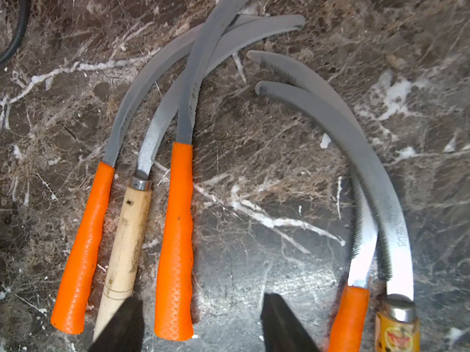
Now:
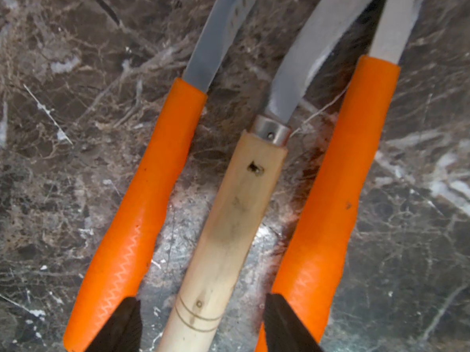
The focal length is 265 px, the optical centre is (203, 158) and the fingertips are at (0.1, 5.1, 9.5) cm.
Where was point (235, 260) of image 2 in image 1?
[125, 253]
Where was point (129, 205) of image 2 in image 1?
[82, 231]
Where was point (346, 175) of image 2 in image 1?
[174, 202]
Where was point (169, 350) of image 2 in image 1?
[99, 312]
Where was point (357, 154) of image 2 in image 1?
[178, 190]
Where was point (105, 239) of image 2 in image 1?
[71, 252]
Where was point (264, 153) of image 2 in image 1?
[132, 194]
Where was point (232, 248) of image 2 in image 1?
[123, 246]
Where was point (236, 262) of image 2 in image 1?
[126, 254]
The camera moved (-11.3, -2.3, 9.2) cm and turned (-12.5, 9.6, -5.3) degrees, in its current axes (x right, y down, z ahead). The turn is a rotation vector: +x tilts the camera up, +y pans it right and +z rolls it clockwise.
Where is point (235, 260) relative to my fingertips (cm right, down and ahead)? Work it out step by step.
Match in image 1: (125, 253)
Lens distortion: small
Corrected for the turn = (125, 253) rotated by (12.5, -9.6, 5.3) degrees = (73, 186)
Shift in x = 73 - 235 = -162 px
Pixels from centre = 73 - 203 = -130 px
Depth = (focal length * move right - pixels from centre * move ahead) / shift = (265 * (-11.3) - (-130) * 9.2) / (-162) = (-2994.5 - (-1196)) / (-162) = -1798.5 / (-162) = 11.1 cm
Right of the camera: about 1.3 cm
Down from the camera: about 3.9 cm
From the fingertips = (right, down, depth) - fingertips = (1.3, 3.9, 11.1) - (0.1, 5.1, 9.5) = (1.2, -1.2, 1.6) cm
Would the fingertips close on that exact spot? no
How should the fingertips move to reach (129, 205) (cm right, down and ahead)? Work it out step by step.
Match in image 1: (82, 231)
Lens distortion: small
Corrected for the turn = (82, 231) rotated by (12.5, -9.6, 5.3) degrees = (24, 161)
Shift in x = 24 - 129 = -105 px
Pixels from centre = 24 - 203 = -179 px
Depth = (focal length * move right - pixels from centre * move ahead) / shift = (265 * (-11.3) - (-179) * 9.2) / (-105) = (-2994.5 - (-1646.8)) / (-105) = -1347.7 / (-105) = 12.8 cm
Right of the camera: about -3.6 cm
Down from the camera: about 2.1 cm
From the fingertips = (right, down, depth) - fingertips = (-3.6, 2.1, 12.8) - (0.1, 5.1, 9.5) = (-3.7, -3.0, 3.3) cm
Would the fingertips close on that exact spot? no
